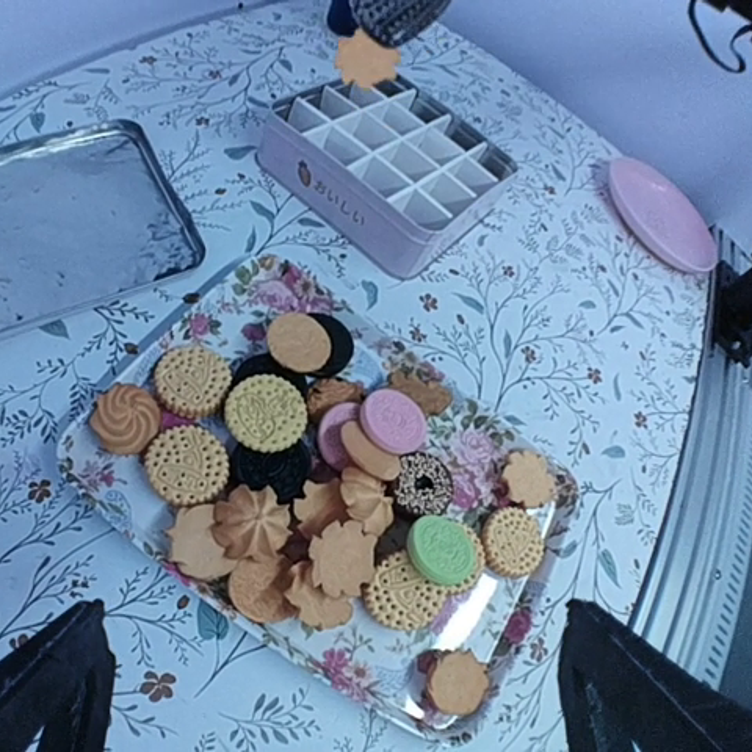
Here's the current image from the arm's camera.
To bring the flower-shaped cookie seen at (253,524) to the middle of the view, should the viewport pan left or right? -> left
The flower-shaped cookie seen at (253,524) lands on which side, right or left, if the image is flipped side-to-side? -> right
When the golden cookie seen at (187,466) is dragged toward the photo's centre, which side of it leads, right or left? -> right
